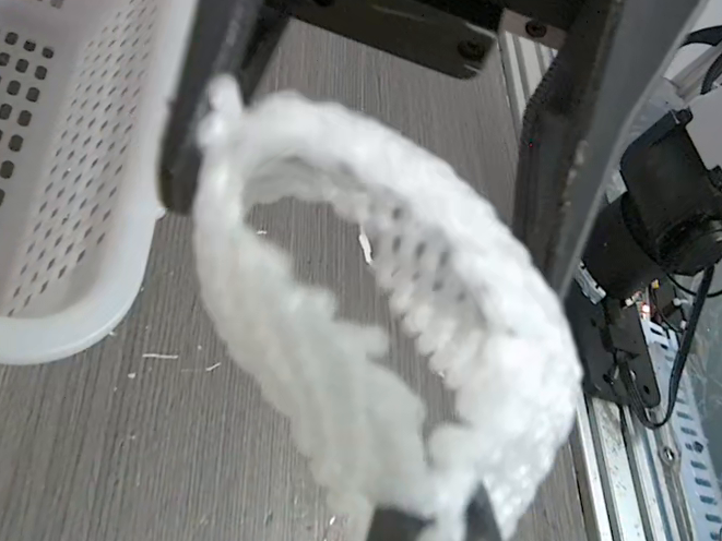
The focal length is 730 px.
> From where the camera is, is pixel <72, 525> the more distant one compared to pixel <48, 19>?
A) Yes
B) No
B
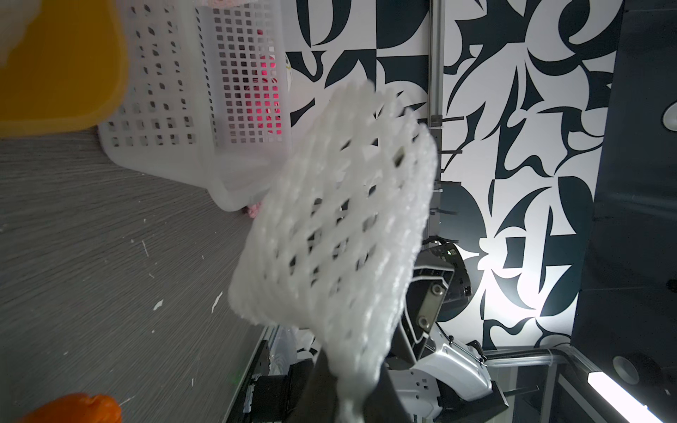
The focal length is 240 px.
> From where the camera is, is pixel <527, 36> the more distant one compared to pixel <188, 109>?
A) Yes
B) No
A
